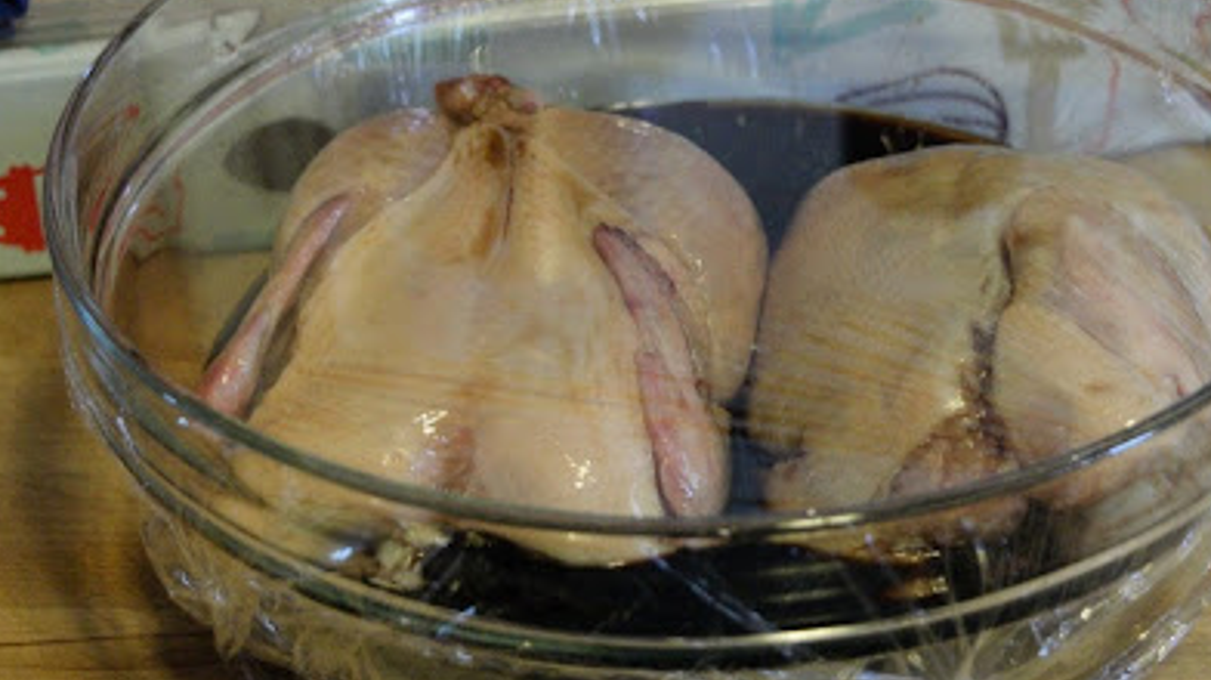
Give your best guess for how wide the raw cornish hen near (x=505, y=310) is. No need to be exact.
Answer:
Looks like 10 cm.
